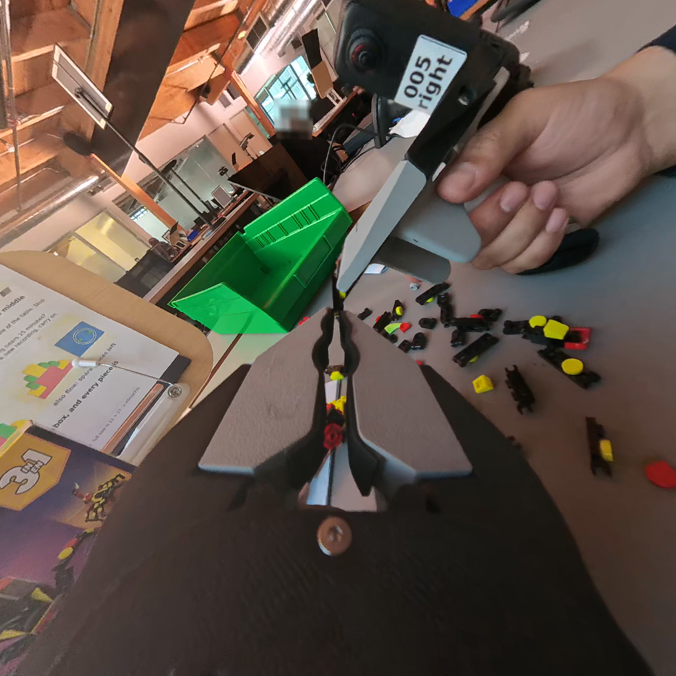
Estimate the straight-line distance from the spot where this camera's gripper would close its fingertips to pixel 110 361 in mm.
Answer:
255

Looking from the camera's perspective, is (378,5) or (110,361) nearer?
(378,5)

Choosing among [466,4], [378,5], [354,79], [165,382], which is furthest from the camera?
[466,4]

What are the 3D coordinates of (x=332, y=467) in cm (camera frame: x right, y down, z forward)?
(-0.3, 8.8, 19.3)

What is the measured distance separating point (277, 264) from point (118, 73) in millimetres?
5724

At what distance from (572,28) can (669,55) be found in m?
0.405

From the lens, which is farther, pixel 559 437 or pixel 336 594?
pixel 559 437

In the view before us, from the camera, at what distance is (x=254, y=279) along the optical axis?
61.7 cm

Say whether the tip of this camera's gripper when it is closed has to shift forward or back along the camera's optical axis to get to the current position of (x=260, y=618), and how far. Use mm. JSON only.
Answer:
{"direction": "back", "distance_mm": 111}

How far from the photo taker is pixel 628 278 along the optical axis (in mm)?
155

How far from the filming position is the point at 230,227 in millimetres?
1899

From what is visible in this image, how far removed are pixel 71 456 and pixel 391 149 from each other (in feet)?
2.111

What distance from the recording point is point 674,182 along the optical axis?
0.577ft

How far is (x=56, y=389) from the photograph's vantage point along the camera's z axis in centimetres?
24.9

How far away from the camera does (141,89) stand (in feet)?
13.418

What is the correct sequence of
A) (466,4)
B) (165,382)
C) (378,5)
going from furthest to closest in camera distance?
(466,4) > (165,382) > (378,5)

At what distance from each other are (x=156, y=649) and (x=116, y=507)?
2.9 centimetres

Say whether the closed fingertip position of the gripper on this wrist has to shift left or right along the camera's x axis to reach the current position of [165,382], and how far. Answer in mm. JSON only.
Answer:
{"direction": "left", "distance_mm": 162}

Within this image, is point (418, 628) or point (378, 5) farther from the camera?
point (378, 5)

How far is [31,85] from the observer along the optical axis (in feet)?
12.452

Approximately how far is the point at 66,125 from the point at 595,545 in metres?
7.648

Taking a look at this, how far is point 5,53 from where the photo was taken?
2756 millimetres

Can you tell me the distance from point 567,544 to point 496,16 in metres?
0.998

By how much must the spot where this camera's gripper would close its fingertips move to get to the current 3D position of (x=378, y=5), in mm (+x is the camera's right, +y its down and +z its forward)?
(22, -166, 2)

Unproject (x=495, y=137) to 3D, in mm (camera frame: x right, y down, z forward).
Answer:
(76, -96, 136)

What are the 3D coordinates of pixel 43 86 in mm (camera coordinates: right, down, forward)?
(-4104, -3501, 3952)

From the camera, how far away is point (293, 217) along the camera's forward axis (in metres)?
0.473
